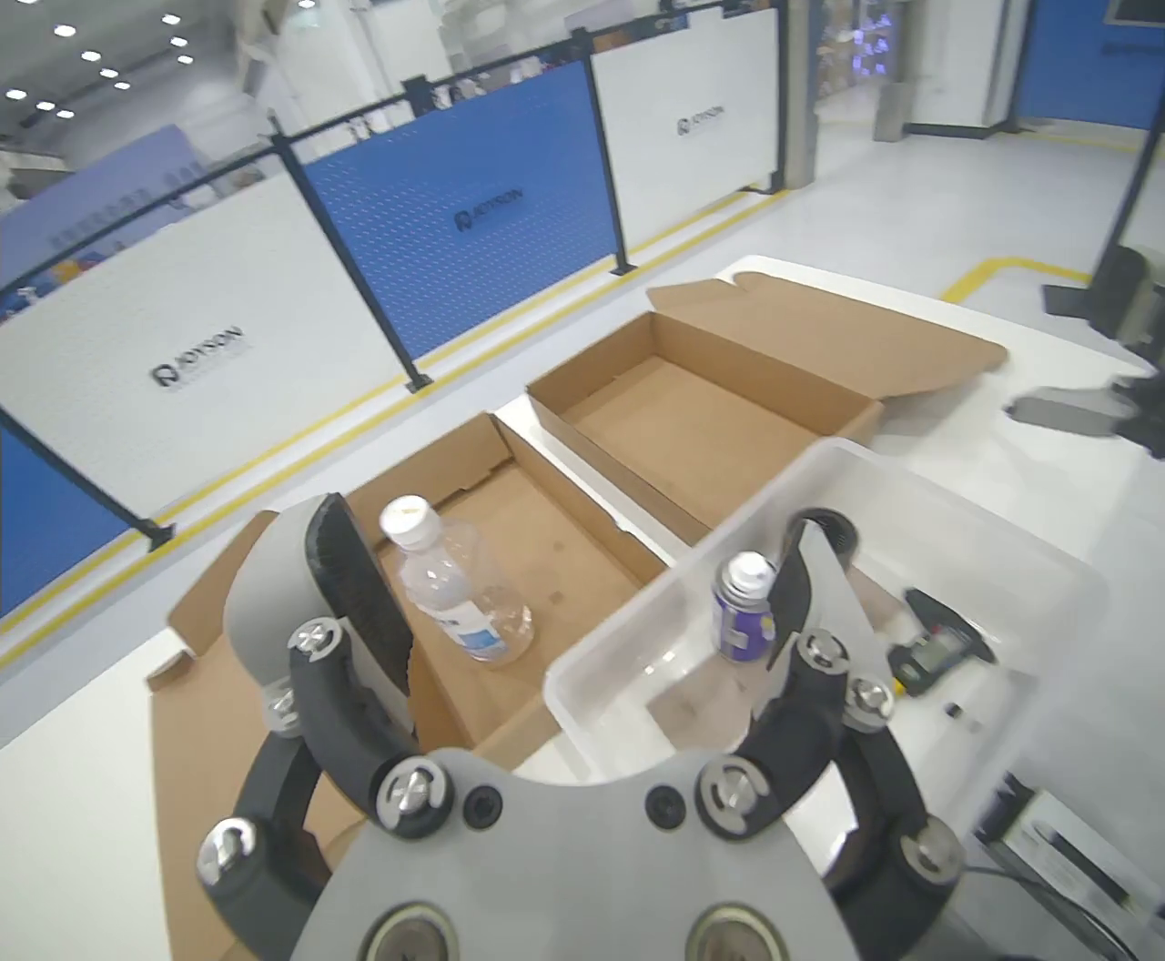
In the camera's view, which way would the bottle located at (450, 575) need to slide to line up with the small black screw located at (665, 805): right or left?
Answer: right
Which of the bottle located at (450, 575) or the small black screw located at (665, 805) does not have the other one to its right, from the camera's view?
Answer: the small black screw
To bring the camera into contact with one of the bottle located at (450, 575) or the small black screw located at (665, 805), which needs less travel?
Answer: the small black screw
